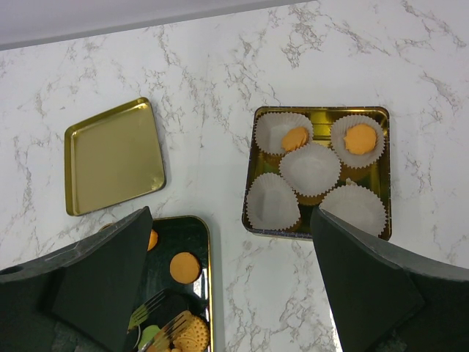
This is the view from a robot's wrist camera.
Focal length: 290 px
To get the paper cup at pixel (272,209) farther from the gripper, should someone slide it right or left in the camera image?
A. right
B. left
A

Would tapping the gold tin at pixel (113,153) from the left move it closer to the middle of the image?
A. no
B. yes
B

Would shifting the gripper slightly leftward, as seen by the camera, bring it nearer to the paper cup?
A. yes
B. no
B

